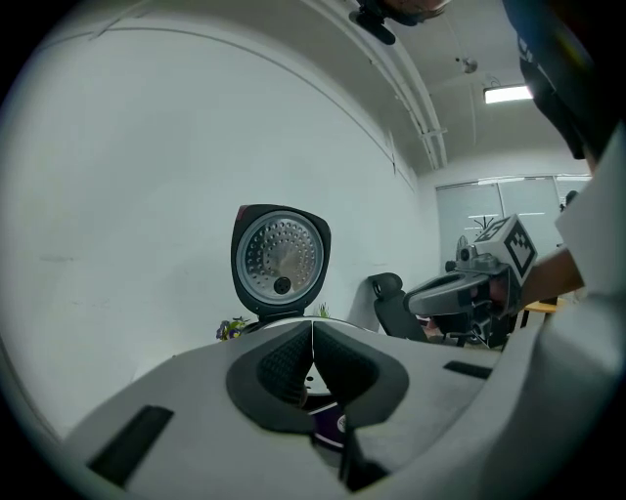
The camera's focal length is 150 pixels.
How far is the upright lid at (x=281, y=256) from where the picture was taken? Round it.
around 35 centimetres

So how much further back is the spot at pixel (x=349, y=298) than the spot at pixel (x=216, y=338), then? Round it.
around 42 centimetres

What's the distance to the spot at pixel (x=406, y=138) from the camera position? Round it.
around 189 centimetres

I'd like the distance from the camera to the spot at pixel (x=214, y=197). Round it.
around 38 centimetres

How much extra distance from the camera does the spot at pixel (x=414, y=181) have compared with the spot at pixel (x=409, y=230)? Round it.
around 42 centimetres

